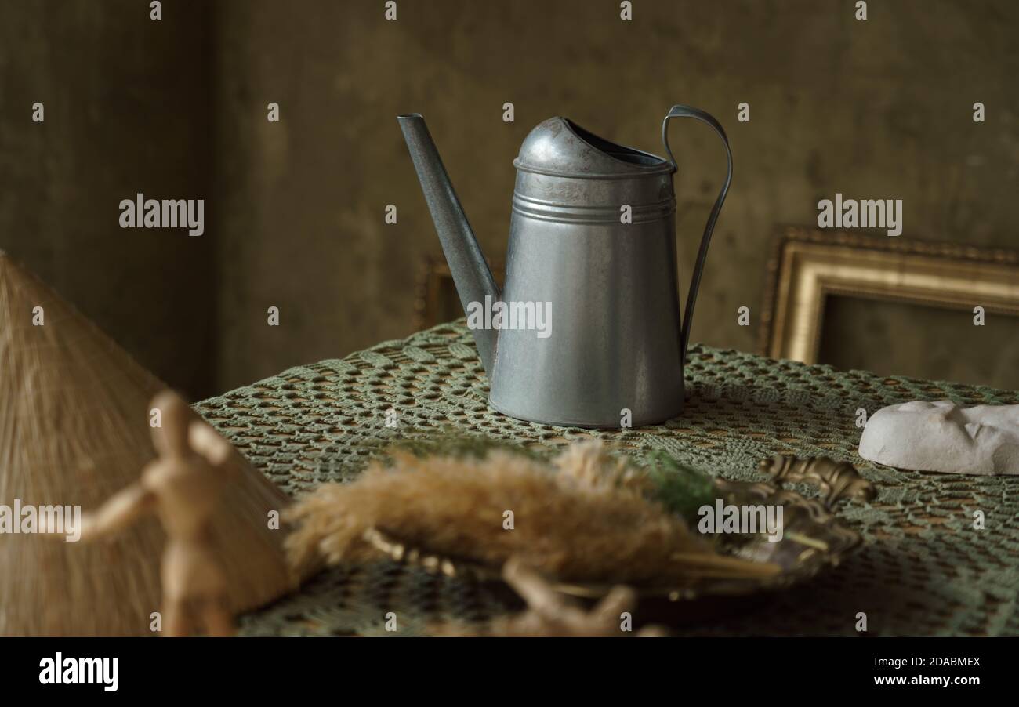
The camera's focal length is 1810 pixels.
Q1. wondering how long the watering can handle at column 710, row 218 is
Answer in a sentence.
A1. At its longest, the watering can handle at column 710, row 218 measures roughly 0.20 metres.

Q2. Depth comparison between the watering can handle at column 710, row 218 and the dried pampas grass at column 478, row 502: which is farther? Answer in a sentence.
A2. Of the pair the watering can handle at column 710, row 218 and the dried pampas grass at column 478, row 502, the one farther out is the watering can handle.

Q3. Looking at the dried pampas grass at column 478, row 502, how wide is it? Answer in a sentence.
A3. Width-wise, the dried pampas grass at column 478, row 502 comes in at 0.07 metres.

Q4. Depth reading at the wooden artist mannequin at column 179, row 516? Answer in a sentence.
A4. In this image, the depth of the wooden artist mannequin at column 179, row 516 is roughly 0.97 metres.

